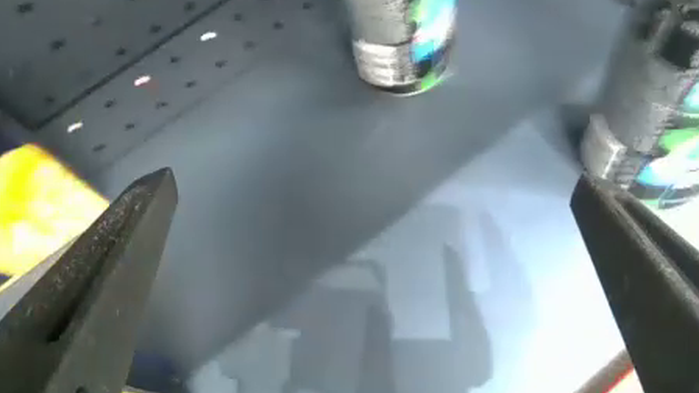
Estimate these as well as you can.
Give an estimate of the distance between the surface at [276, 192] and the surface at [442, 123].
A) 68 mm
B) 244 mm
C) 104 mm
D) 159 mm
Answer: C)
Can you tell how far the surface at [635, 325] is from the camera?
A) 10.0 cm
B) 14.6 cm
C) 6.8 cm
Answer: A)
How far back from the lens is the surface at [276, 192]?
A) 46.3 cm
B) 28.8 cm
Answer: B)
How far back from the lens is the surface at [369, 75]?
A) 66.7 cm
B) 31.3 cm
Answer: B)
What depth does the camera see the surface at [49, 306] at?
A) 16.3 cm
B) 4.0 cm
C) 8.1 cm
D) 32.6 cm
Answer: C)
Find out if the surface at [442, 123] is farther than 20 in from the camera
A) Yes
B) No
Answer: B)
